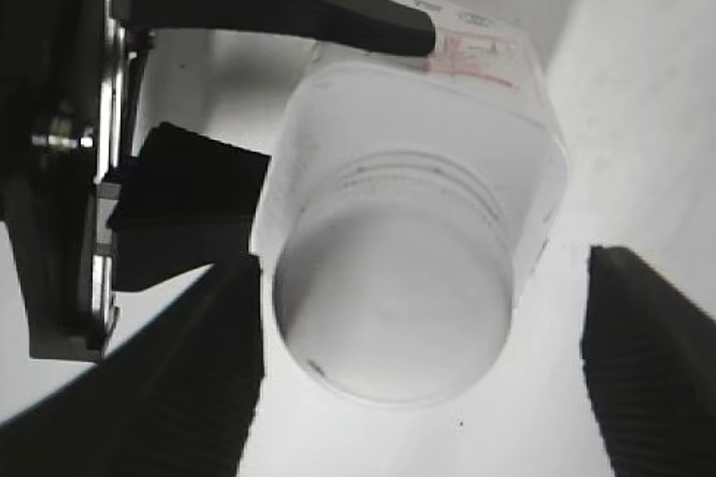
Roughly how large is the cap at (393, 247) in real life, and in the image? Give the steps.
Real span ≈ 4.1 cm
Opposite edges: (393, 161), (393, 404)
Span in pixels = 404 - 161 = 243 px
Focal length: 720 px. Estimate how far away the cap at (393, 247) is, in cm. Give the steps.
Distance from the camera = focal length * real span / span in pixels = 720 * 4.1 / 243 = 12.1 cm
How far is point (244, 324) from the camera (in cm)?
10.9
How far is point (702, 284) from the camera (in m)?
0.248
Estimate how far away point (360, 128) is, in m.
0.130
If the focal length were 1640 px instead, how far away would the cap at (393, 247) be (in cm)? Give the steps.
Distance from the camera = focal length * real span / span in pixels = 1640 * 4.1 / 243 = 27.7 cm
